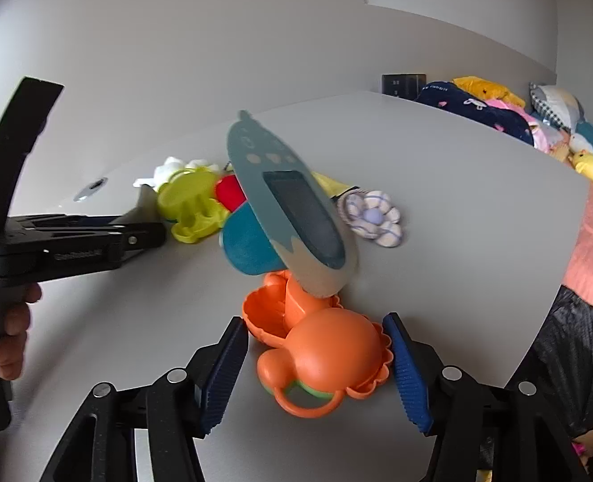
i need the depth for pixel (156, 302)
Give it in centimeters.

15.3 centimeters.

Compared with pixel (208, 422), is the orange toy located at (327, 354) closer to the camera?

No

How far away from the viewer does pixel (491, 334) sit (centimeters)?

10.8 centimeters or so.

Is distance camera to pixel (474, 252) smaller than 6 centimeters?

No

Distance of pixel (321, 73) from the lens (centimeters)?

Approximately 47.3 centimeters.

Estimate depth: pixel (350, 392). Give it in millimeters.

83 millimeters from the camera.

